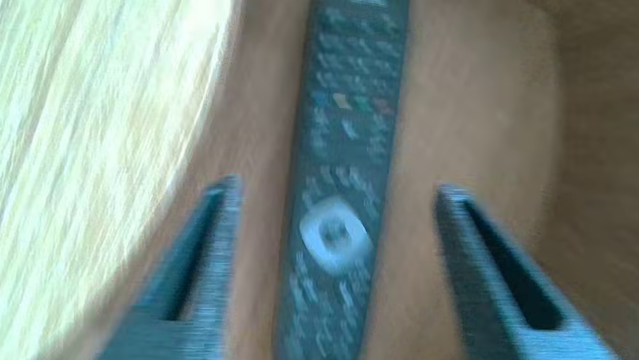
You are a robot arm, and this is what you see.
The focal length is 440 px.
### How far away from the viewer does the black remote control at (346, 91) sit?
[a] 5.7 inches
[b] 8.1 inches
[b]

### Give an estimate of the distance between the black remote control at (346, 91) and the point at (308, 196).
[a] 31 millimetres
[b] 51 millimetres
[b]

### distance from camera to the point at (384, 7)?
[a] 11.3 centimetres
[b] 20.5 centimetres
[b]

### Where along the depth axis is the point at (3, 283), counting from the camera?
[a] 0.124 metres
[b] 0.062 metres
[a]

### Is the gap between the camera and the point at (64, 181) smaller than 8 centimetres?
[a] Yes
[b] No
[b]

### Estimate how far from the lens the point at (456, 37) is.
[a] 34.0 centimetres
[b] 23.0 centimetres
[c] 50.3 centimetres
[b]

